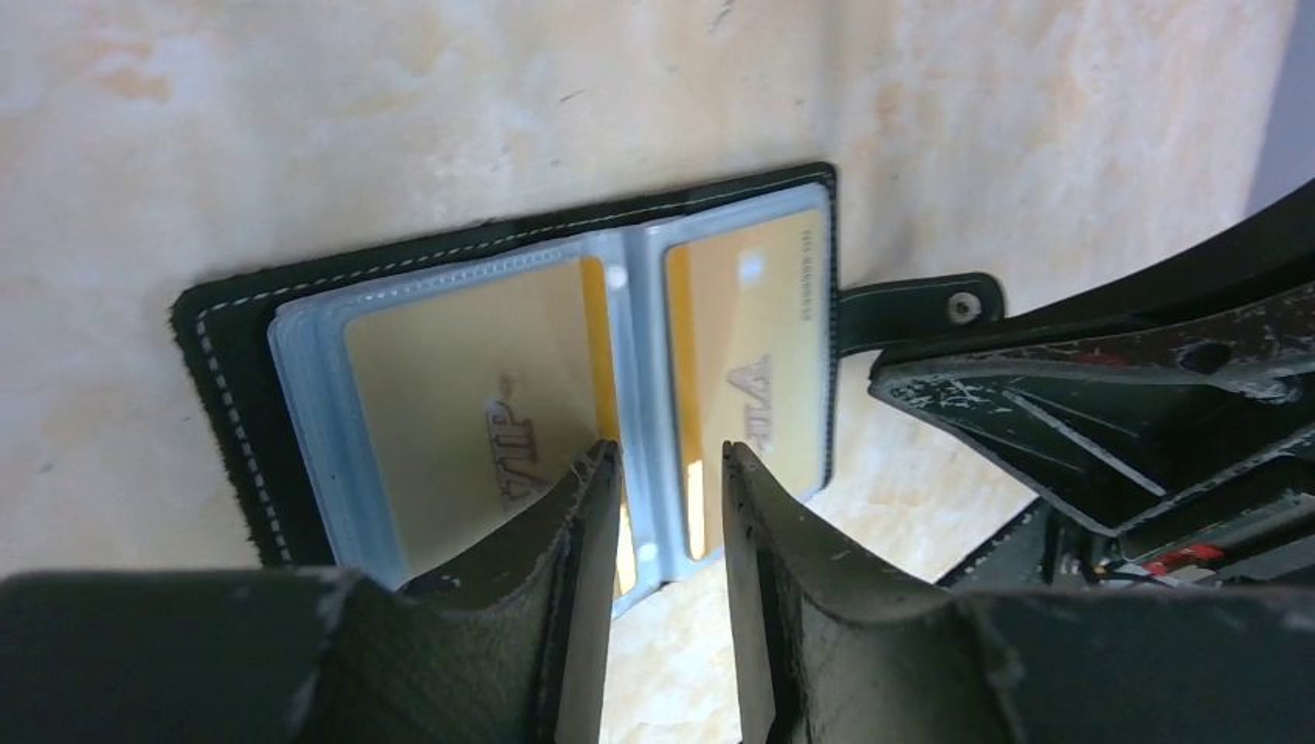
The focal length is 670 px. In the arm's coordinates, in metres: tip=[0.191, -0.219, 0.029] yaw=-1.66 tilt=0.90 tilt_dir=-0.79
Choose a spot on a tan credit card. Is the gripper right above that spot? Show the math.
Tan credit card: pixel (481, 363)
Spot straight below the gripper: (638, 446)
Error right in the image ≈ -0.038 m
Error up in the image ≈ 0.026 m
Image right, in the arm's axes = (cos(yaw), sin(yaw)) = (cos(-1.66), sin(-1.66)) = (-0.089, -0.996)
Image up, in the arm's axes = (-sin(yaw), cos(yaw)) = (0.996, -0.089)
Move = error right · image right + error up · image up = -0.038 · (-0.089, -0.996) + 0.026 · (0.996, -0.089) = (0.029, 0.036) m
Target = tip + move = (0.191, -0.219) + (0.029, 0.036) = (0.220, -0.183) m
Distance to move = √(0.029² + 0.036²) = 0.046 m
Lined up (within 0.02 m)? 0.046 ≥ 0.02, so no
